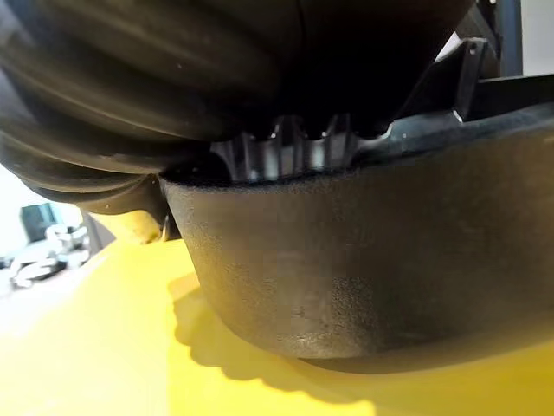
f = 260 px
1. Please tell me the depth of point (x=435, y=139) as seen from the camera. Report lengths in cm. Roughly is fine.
5 cm from the camera.
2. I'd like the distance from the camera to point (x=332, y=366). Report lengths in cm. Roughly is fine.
Roughly 8 cm.
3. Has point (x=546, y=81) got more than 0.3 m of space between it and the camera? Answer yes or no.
No
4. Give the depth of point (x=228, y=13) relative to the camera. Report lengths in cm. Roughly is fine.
The camera is 4 cm from point (x=228, y=13).
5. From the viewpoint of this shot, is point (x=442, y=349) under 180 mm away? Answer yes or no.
Yes
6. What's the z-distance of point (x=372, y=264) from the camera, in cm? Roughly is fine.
Point (x=372, y=264) sits about 6 cm away.
